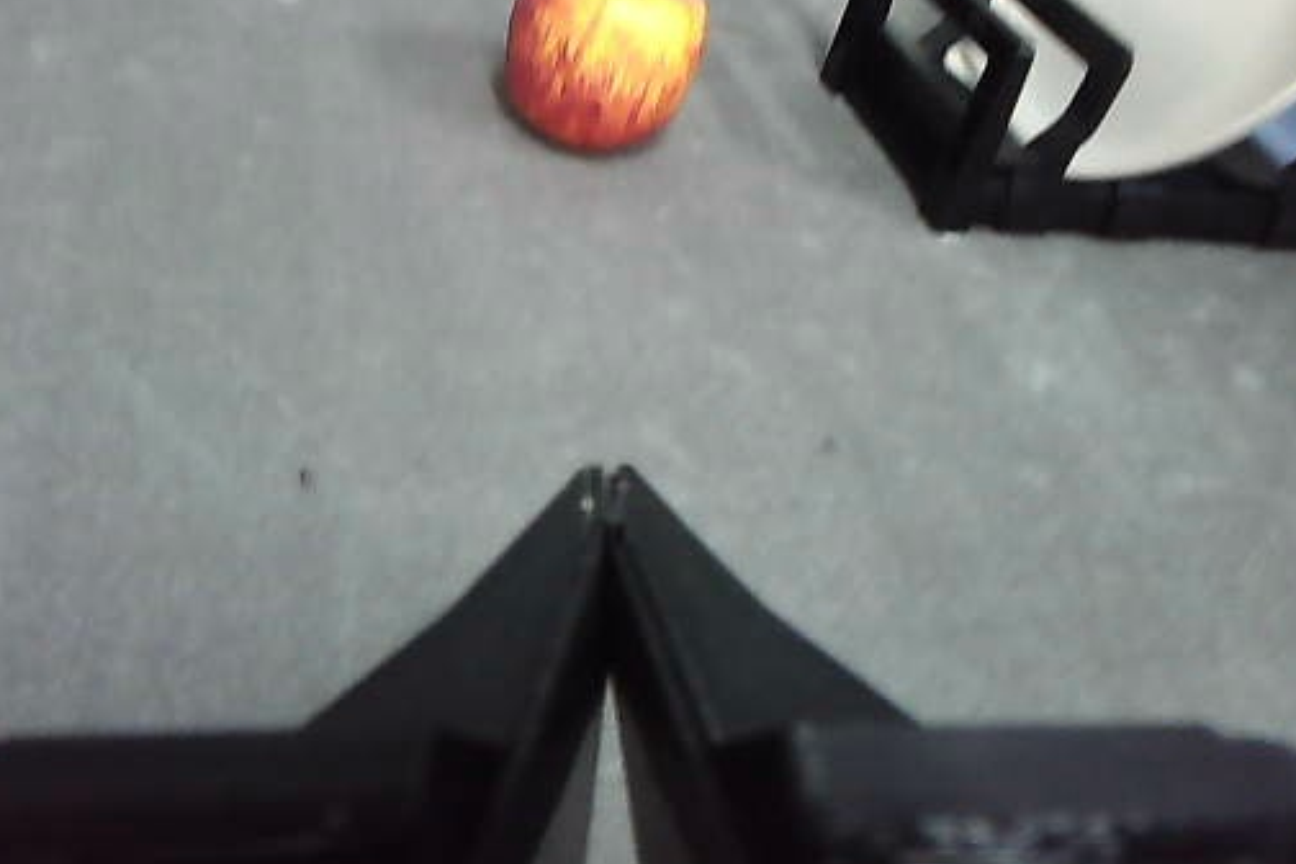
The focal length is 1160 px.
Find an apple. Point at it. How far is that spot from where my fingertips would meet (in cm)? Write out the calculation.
Where the fingertips would meet: at (605, 504), depth ~ 13.3 cm
Apple: at (605, 34), depth ~ 39.3 cm
Forward = object depth - fingertip depth = 39.3 - 13.3 = 26.0 cm
Right of the fingertips ~ 0.0 cm
Down from the fingertips ~ -10.6 cm
Total distance = sqrt(forward**2 + right**2 + down**2) = sqrt(26.0**2 + 0.0**2 + (-10.6)**2) = 28.1 cm
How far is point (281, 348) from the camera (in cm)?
31.4
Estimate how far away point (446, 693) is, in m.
0.083
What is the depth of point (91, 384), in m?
0.288
